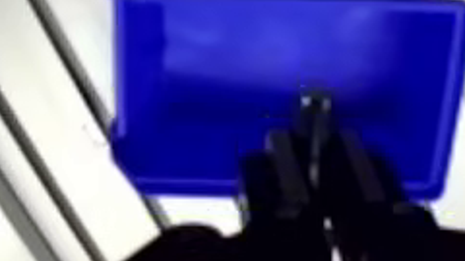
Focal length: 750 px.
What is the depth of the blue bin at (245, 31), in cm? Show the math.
True span ≈ 16.9 cm
Edges: (116, 78), (463, 81)
Apparent span = √((463 − 116)² + (81 − 78)²) = 347 px
Depth = focal length × true span / apparent span = 750 × 16.9 / 347 = 36.5 cm
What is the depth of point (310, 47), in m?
0.401
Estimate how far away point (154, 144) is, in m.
0.382
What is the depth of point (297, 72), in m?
0.406
